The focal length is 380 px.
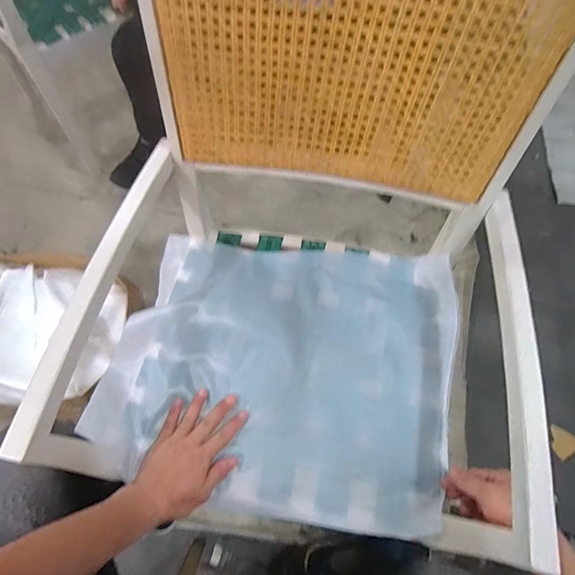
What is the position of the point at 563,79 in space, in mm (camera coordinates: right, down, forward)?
(306, -230, 416)

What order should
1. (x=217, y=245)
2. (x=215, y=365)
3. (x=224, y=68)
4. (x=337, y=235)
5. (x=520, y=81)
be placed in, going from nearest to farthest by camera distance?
(x=520, y=81)
(x=224, y=68)
(x=215, y=365)
(x=217, y=245)
(x=337, y=235)

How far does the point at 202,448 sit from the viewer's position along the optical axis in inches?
21.66

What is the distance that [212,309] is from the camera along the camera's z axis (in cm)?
64.2

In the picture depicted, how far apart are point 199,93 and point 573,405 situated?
4.138ft

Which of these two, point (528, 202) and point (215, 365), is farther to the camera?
point (528, 202)

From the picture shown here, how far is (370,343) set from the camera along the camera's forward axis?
64.9 cm

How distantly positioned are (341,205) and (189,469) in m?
1.011

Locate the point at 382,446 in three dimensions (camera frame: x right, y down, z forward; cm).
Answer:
(14.7, 24.5, 57.9)

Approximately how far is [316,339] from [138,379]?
0.302 metres

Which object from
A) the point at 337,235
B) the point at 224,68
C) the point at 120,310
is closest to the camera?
the point at 224,68

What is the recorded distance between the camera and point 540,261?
4.147 ft

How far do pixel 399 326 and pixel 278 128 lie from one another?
15.22 inches

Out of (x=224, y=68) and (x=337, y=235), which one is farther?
(x=337, y=235)

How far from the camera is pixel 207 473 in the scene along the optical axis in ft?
1.739

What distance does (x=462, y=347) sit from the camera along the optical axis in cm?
104.2

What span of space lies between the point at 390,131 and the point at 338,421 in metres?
0.432

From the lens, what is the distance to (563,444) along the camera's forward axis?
0.999 meters

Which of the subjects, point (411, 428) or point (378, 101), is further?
point (411, 428)

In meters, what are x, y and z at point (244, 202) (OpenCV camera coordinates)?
(-0.145, -0.283, 1.256)

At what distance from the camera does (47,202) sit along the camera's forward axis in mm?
1271

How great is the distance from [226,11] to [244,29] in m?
0.026

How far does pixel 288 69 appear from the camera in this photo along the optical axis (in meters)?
0.464
